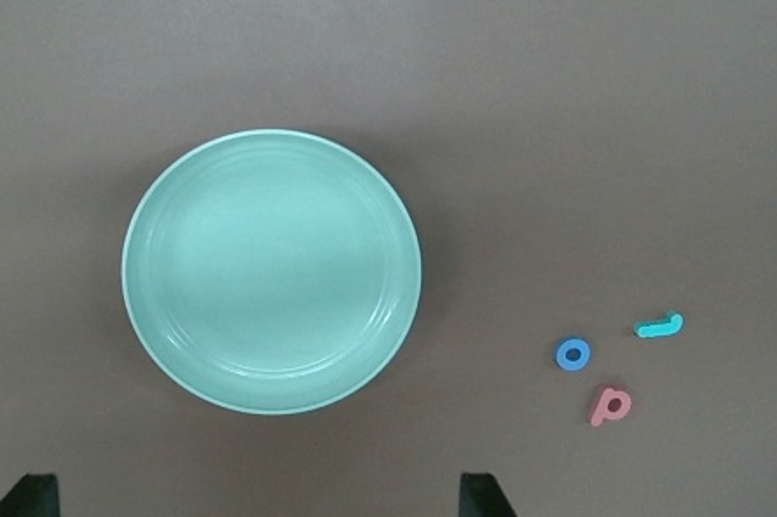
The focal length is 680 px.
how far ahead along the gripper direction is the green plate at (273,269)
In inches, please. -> Around 12.1 inches forward.
